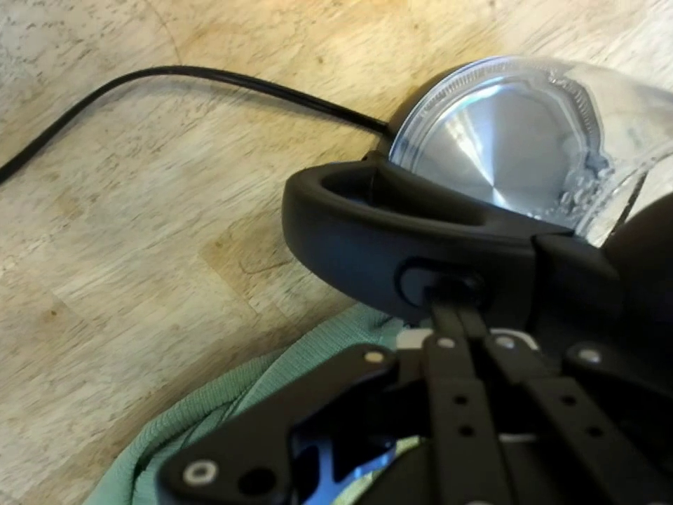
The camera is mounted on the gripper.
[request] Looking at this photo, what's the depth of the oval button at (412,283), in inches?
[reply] 7.1 inches
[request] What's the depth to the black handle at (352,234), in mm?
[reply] 189 millimetres
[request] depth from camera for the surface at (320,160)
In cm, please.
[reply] 34.8 centimetres
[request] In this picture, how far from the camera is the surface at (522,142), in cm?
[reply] 30.7 centimetres
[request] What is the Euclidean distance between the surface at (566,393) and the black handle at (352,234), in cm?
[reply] 10.4 centimetres
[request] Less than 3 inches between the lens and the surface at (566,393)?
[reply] nope
